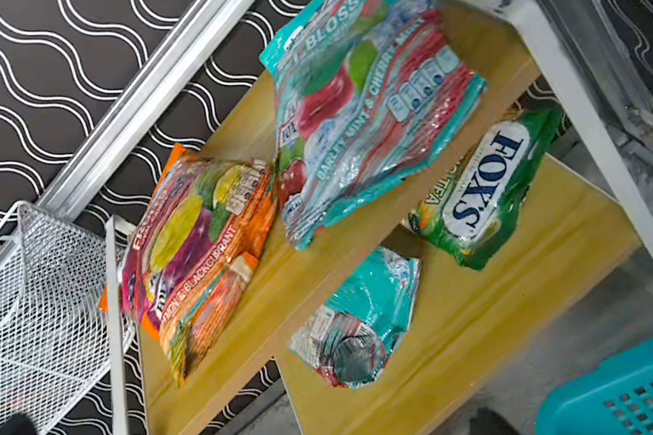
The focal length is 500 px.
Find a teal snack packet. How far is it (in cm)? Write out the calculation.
Position in the image: (344, 344)
Edges: (320, 374), (419, 261)
Size in pixels = √((419 - 320)² + (374 - 261)²) = 150 px
Real size ≈ 11.7 cm
Distance = focal length × real size / size in pixels = 500 × 11.7 / 150 = 39.0 cm
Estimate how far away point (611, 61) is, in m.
0.50
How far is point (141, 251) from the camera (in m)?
0.33
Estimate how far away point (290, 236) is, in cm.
26.5
